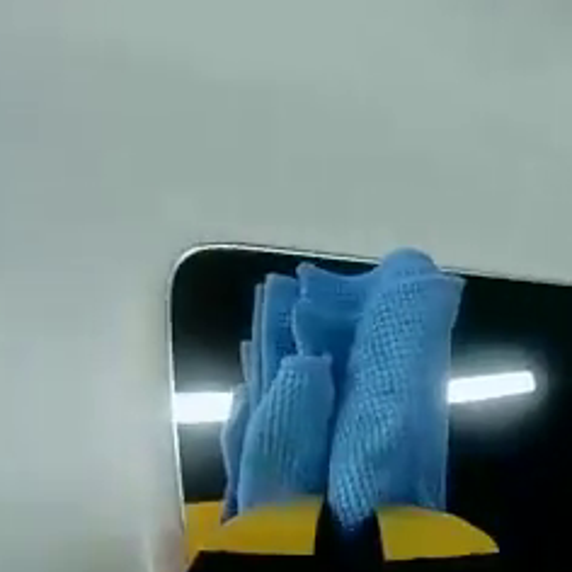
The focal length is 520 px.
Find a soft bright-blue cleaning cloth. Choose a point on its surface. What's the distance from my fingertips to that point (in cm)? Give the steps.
Where the fingertips would meet: at (327, 492), depth ≈ 12.4 cm
Soft bright-blue cleaning cloth: at (340, 413), depth ≈ 12.0 cm
Forward = object depth - fingertip depth = 12.0 - 12.4 = -0.4 cm
Right of the fingertips ≈ 0.3 cm
Down from the fingertips ≈ -2.2 cm
Total distance = √(forward² + right² + down²) = √((-0.4)² + 0.3² + (-2.2)²) = 2.3 cm
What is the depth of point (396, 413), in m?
0.119
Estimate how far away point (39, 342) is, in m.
0.119
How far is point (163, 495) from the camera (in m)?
0.122
